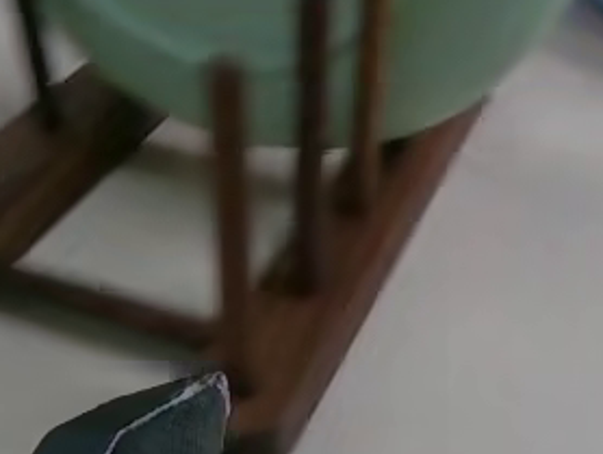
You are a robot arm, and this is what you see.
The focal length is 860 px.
the spot at <137, 322> camera depth = 204 mm
dist the spot at <367, 3> to the spot at <536, 240> = 93 mm
est. distance the spot at <389, 35> to the spot at <510, 276> = 76 mm
larger camera distance the spot at <389, 35> or the spot at <510, 276> = the spot at <510, 276>
range to the spot at <96, 107> = 257 mm
the spot at <367, 3> distance from viewpoint = 189 mm
